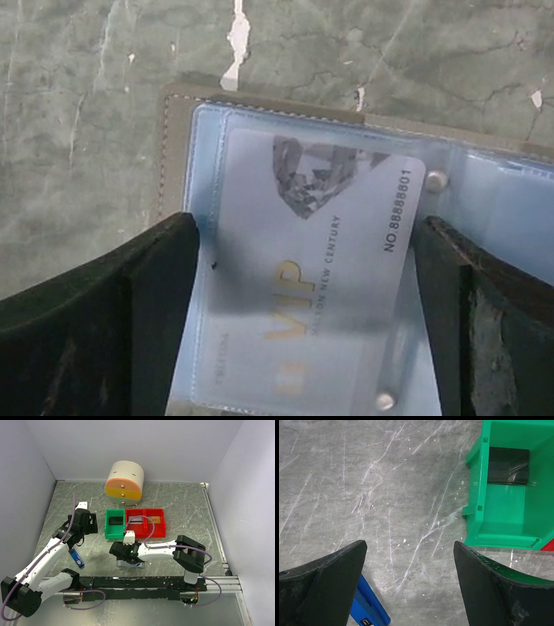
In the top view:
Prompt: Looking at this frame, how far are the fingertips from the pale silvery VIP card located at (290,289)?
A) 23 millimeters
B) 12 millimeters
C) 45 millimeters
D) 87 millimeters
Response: A

